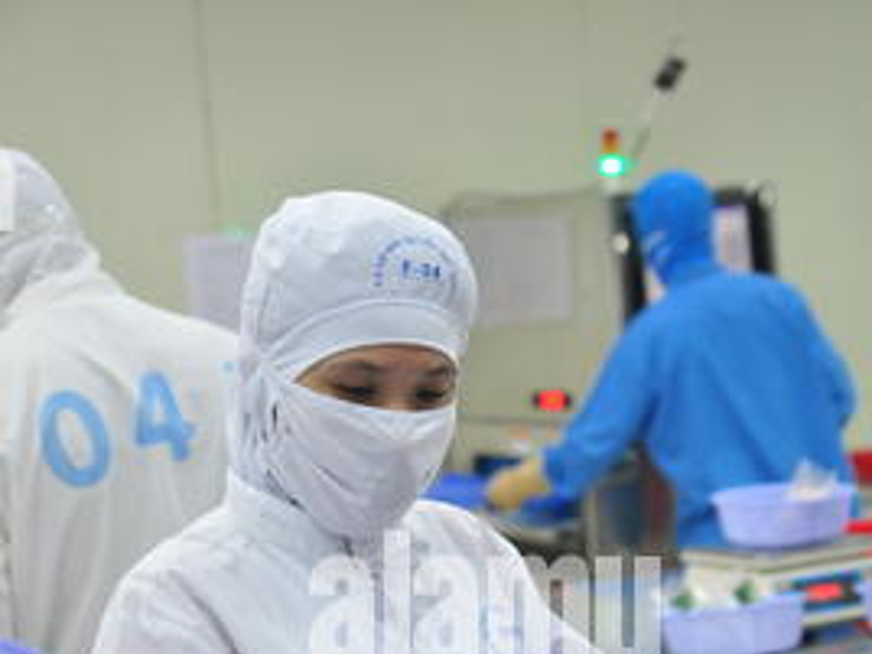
Prompt: please estimate depth for the white hairnet cap at column 353, row 281
Report lengths in m. No need to be exact.
Response: 2.5 m

Prompt: What is the depth value of the white face mask at column 353, row 460 in m? No need to be exact.
Response: 2.5 m

Prompt: What's the camera depth reading for the surface at column 434, row 600 in m? No need to be exact.
Response: 2.7 m

Prompt: How far into the scene is the surface at column 310, row 528, counting from the camera in m? No need to be exact.
Response: 2.6 m

Prompt: Is the surface at column 382, row 232 at less than 4 m from the camera? Reply YES or NO.
Response: YES

Prompt: Camera-to-surface at column 187, row 564 range in m? No need to be exact.
Response: 2.5 m

Prompt: How far is the surface at column 382, row 232 away from the white face mask at column 353, row 460 in m? No need to be exact.
Response: 0.2 m

